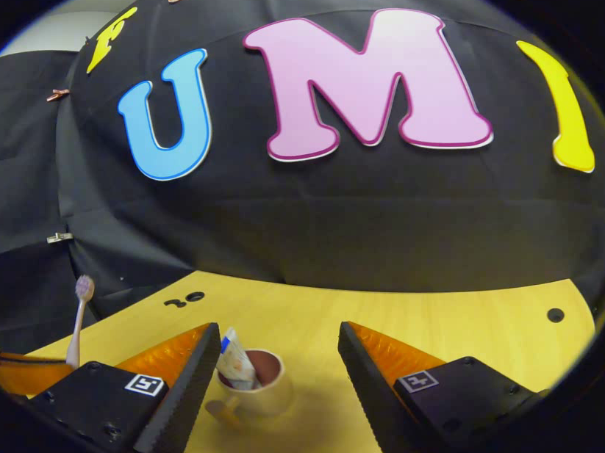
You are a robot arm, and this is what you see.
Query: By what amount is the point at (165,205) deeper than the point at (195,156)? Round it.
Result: 10 centimeters
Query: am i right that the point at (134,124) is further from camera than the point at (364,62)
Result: yep
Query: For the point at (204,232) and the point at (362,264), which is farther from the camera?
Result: the point at (204,232)
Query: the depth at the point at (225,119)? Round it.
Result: 39 centimeters
